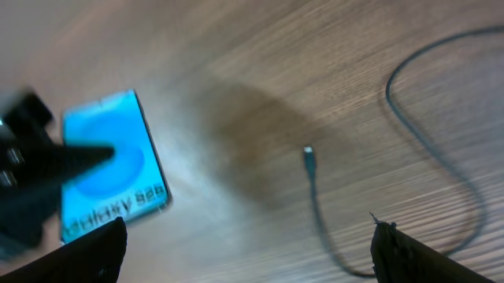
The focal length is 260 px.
Straight-line range from the fingertips to the phone: 12.9 centimeters.
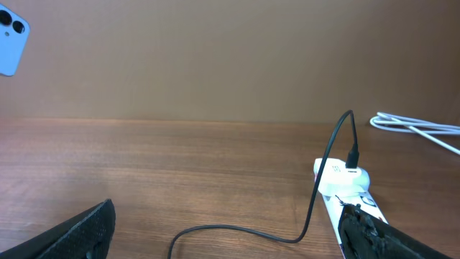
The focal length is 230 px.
Straight-line range from the fingertips to the phone: 30.7 centimeters.
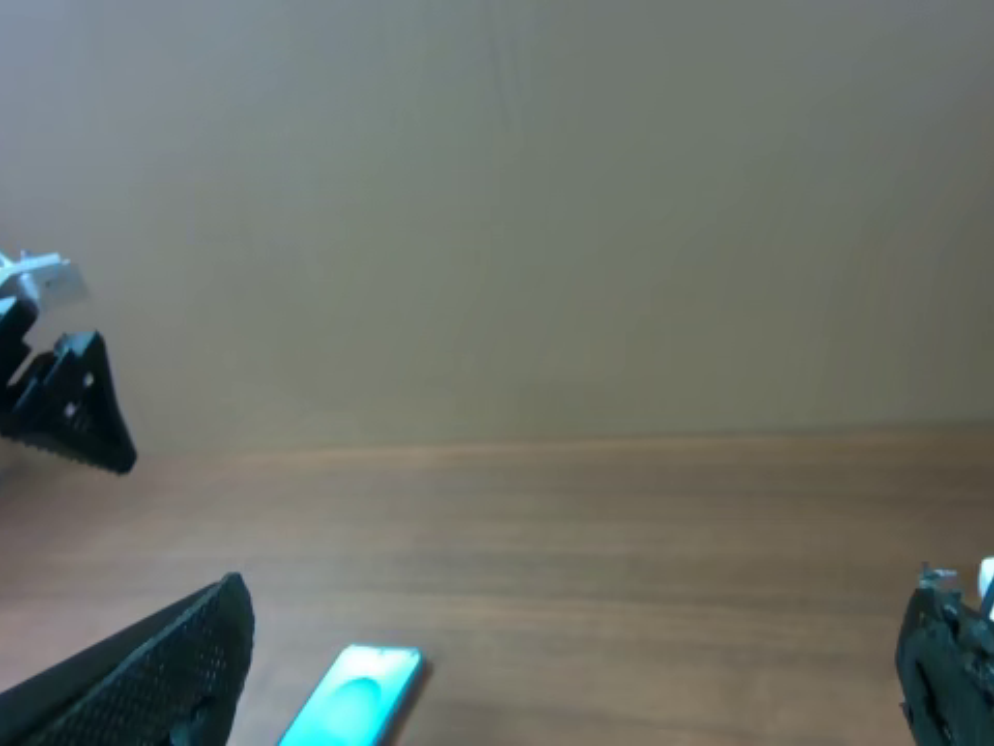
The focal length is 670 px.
Straight-line range from the fingertips to the phone: 41.4 centimeters.
